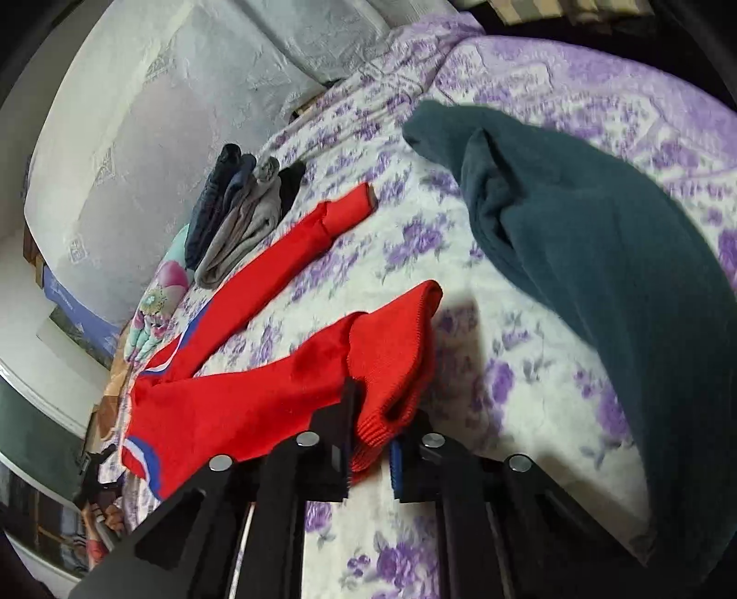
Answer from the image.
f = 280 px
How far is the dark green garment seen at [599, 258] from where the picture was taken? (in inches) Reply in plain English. Roughly 2.8 inches from the viewpoint.
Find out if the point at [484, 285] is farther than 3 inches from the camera Yes.
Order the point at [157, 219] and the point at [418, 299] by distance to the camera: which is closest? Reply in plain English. It looks like the point at [418, 299] is nearer.
